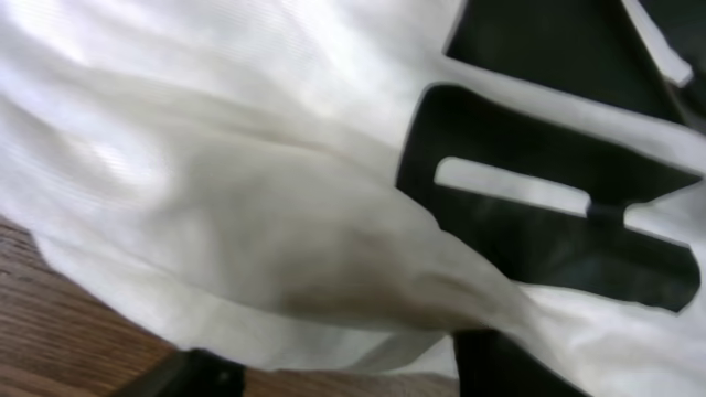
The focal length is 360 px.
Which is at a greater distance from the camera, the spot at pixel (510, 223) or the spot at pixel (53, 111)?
The spot at pixel (510, 223)
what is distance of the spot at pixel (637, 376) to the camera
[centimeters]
14.9 cm
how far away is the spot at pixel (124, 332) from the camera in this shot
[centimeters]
9.2 cm
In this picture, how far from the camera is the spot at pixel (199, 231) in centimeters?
9.4 cm
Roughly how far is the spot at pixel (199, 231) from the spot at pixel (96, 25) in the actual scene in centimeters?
5.3 cm
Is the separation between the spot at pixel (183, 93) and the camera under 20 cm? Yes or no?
Yes
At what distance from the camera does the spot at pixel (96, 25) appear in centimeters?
8.0 cm
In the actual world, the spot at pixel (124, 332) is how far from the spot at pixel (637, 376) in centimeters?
19.2 cm
